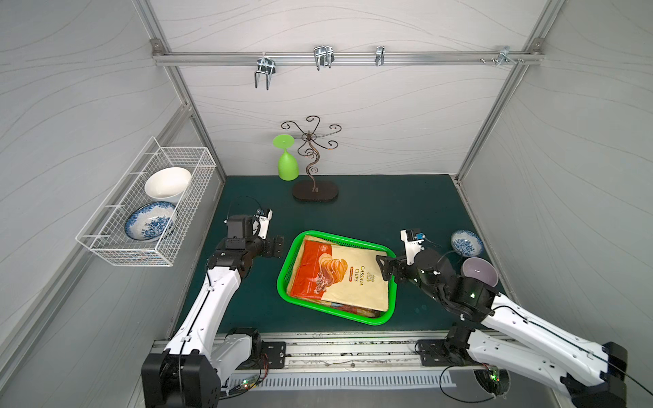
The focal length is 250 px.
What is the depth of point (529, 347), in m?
0.48
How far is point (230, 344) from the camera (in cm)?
58.2
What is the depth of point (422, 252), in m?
0.58
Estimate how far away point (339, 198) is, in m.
1.19
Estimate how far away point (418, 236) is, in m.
0.64
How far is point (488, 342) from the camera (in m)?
0.61
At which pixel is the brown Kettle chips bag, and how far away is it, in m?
(360, 311), 0.788 m
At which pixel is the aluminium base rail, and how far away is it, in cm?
(354, 360), 74.2 cm
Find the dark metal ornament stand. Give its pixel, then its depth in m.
(304, 191), 1.171 m
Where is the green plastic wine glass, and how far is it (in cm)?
(288, 172), 98.8 cm
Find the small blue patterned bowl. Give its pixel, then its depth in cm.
(467, 243), 99.3 cm
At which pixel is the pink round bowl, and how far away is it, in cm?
(480, 269), 90.6 cm
